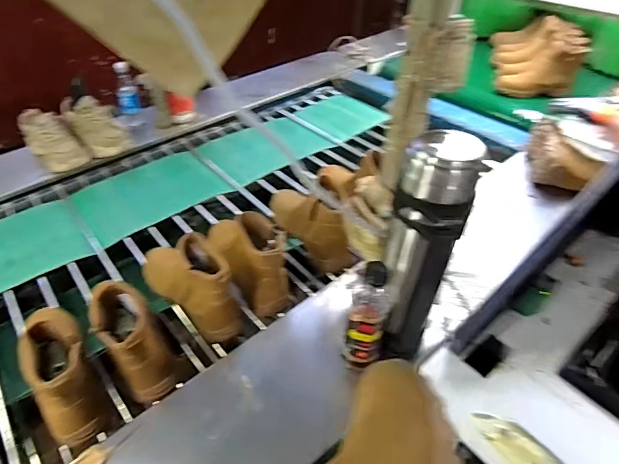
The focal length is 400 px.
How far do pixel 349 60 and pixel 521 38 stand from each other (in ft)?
2.453

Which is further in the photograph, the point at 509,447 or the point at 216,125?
the point at 216,125

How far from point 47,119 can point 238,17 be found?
1051mm

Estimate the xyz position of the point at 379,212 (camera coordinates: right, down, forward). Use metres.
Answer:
(0.123, -0.034, 0.736)

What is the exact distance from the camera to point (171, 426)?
0.628 m

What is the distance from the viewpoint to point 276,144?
1.446m

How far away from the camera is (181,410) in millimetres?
646

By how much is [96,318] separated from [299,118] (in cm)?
112.4

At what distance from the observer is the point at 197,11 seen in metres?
0.299

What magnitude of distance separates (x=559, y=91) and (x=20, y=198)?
184.5 centimetres

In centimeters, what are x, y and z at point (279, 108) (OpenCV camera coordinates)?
(-11.9, -47.9, 156.2)

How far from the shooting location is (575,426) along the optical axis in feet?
1.751

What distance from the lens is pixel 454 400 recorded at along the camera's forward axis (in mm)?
550

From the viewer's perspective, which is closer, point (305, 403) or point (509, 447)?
point (509, 447)

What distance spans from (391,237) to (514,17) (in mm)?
1861

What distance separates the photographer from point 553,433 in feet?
1.747

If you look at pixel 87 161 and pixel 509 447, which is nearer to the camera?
pixel 509 447

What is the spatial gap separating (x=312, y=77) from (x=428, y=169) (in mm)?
1328

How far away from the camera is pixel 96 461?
1.920 feet

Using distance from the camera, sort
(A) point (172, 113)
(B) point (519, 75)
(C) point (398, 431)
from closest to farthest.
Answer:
(C) point (398, 431) → (A) point (172, 113) → (B) point (519, 75)

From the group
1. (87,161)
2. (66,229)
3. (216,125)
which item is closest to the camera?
(66,229)

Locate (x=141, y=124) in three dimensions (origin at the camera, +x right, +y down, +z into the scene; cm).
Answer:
(-55.6, -35.5, 129.8)

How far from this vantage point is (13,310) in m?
0.853
